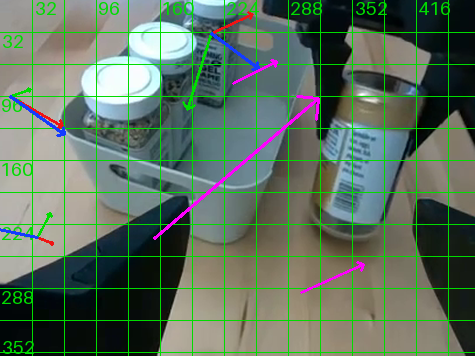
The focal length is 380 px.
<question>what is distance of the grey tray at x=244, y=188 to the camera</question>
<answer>8.6 inches.</answer>
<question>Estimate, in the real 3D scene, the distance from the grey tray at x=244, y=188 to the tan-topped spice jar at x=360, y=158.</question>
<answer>3.0 inches.</answer>
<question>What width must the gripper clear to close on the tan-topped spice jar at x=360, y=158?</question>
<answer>2.1 inches.</answer>
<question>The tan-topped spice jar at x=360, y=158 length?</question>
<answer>4.5 inches.</answer>
